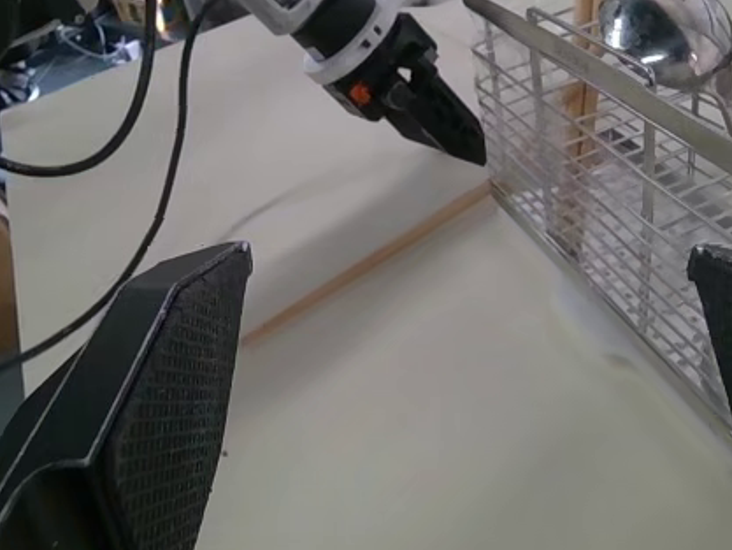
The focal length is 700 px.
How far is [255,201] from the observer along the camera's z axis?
1.527 ft

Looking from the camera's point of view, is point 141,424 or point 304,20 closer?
point 141,424

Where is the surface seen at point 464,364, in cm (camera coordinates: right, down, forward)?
(4.6, 4.2, 32.9)

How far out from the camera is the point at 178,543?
74mm

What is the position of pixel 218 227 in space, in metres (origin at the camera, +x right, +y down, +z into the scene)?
(-0.096, -0.031, 0.451)

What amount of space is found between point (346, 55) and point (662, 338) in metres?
0.207

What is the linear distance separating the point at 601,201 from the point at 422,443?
0.447 ft

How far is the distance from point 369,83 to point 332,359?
0.496 ft

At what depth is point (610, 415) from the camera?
0.292m

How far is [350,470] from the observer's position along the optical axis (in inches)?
11.85

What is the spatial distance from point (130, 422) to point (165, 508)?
1.2cm

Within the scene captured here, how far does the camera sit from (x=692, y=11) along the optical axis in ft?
0.761

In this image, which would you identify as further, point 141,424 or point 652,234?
point 652,234

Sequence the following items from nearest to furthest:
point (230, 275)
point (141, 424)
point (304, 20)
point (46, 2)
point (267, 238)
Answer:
1. point (141, 424)
2. point (230, 275)
3. point (46, 2)
4. point (304, 20)
5. point (267, 238)

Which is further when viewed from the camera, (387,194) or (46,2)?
(387,194)

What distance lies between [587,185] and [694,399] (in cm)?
10.5

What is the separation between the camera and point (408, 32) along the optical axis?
368mm

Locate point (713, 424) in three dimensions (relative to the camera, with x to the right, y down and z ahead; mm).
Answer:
(138, 59, 279)

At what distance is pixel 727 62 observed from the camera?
0.768ft

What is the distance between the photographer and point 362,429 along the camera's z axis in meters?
0.315

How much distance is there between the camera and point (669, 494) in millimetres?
262

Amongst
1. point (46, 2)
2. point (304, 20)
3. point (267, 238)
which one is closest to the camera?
point (46, 2)
